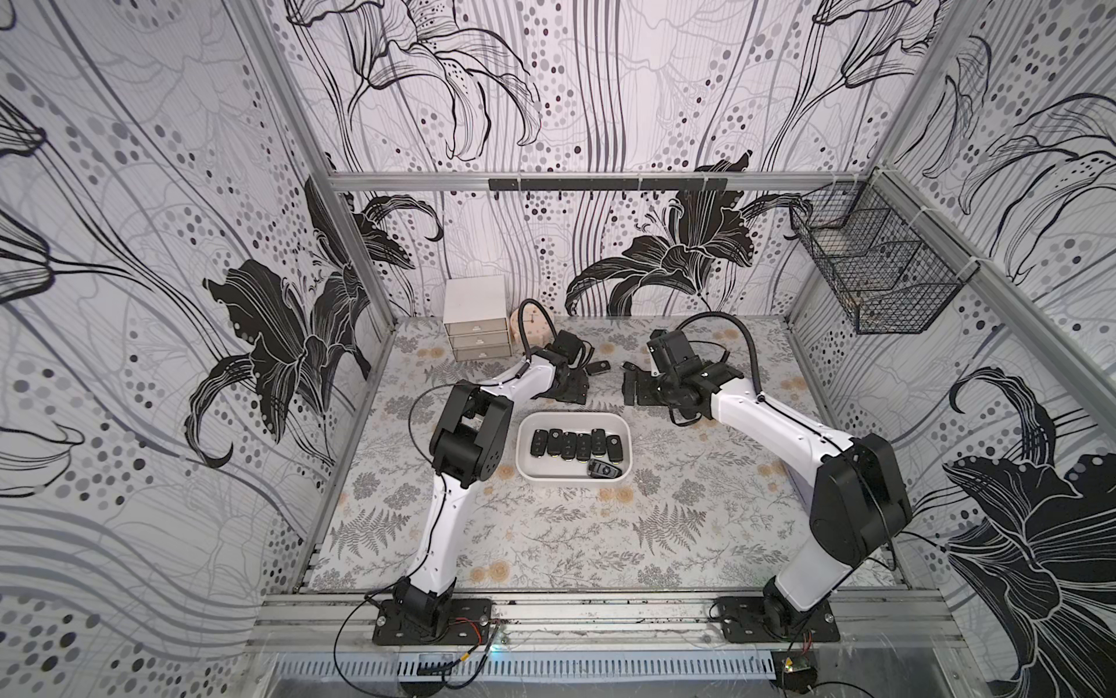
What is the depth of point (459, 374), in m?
1.107
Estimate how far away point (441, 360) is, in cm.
115.0
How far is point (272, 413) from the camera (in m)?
0.796
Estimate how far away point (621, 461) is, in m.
0.943
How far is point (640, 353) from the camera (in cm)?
115.8
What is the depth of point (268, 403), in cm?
79.1
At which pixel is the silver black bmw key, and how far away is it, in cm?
(596, 467), 92.6 cm
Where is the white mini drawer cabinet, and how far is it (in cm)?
(474, 307), 105.3 cm
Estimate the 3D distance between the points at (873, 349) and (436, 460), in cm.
95.7
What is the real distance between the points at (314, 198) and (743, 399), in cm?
94.6
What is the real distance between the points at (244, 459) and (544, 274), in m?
0.767
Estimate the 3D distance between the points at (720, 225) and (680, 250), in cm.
11.3
